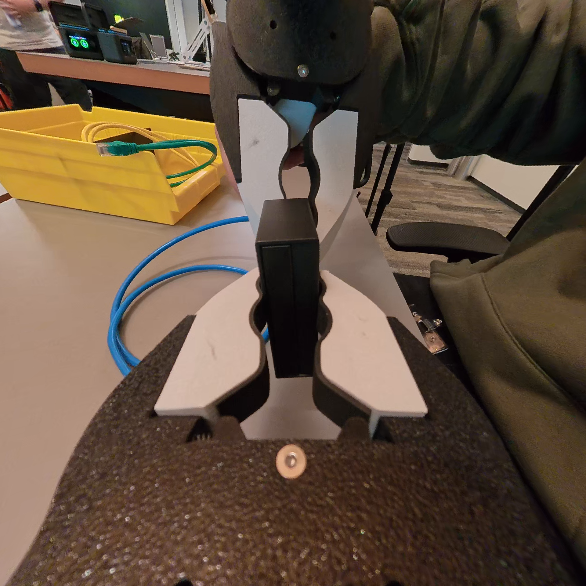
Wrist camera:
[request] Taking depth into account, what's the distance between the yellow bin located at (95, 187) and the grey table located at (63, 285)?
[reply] 0.163 m
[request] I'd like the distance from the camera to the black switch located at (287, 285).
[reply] 0.100 m
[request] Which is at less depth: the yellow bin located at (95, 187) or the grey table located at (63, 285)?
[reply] The grey table
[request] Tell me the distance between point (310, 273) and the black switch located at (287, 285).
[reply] 0.011 m
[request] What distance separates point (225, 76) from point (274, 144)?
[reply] 0.038 m
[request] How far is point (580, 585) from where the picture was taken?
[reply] 0.154 m
